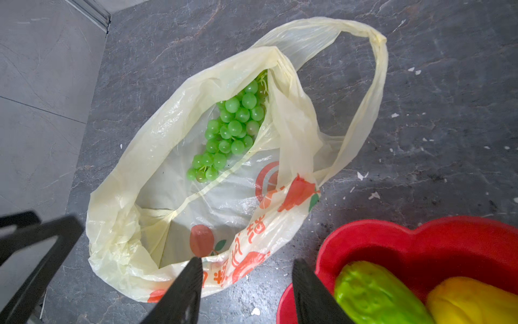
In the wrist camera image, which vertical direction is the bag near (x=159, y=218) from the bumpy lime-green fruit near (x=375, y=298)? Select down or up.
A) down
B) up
B) up
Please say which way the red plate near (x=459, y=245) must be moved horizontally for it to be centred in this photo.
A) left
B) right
A) left
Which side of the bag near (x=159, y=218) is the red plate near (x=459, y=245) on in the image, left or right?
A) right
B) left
A) right
